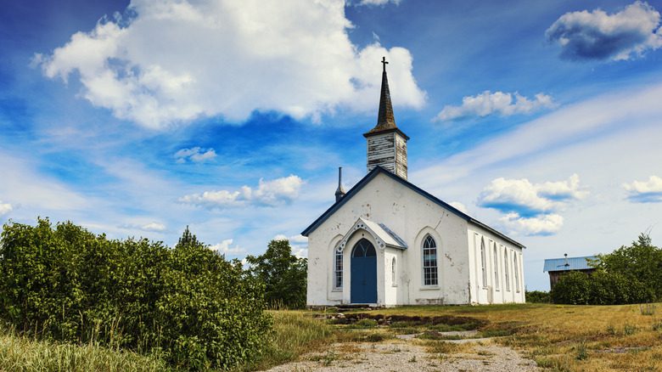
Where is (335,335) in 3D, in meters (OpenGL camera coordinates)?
(0.12, -4.01, -13.30)

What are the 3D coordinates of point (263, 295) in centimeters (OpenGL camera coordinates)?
(-141, -230, -1039)

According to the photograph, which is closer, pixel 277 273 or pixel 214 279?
pixel 214 279

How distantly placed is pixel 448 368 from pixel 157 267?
5.59 meters

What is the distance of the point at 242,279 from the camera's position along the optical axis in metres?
10.5

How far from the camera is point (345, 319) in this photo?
18.2 meters

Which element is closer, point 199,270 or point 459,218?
point 199,270

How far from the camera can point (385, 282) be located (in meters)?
24.4

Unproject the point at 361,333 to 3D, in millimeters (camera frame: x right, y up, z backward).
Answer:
(848, -4146, -13984)

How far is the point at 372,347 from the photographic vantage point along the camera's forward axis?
36.9 feet

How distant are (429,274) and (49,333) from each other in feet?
64.5

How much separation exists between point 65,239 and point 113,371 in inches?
171

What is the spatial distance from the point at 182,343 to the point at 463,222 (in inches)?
758

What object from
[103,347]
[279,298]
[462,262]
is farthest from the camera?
[279,298]

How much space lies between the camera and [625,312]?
16984mm

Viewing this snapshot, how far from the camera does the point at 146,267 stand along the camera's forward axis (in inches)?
370

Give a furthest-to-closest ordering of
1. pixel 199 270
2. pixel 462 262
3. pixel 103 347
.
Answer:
pixel 462 262 → pixel 199 270 → pixel 103 347

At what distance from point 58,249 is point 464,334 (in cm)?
1080

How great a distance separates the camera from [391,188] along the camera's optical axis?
2755cm

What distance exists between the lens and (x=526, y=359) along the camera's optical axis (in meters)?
9.59

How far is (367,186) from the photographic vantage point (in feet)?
93.0

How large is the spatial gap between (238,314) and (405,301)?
17.7 m
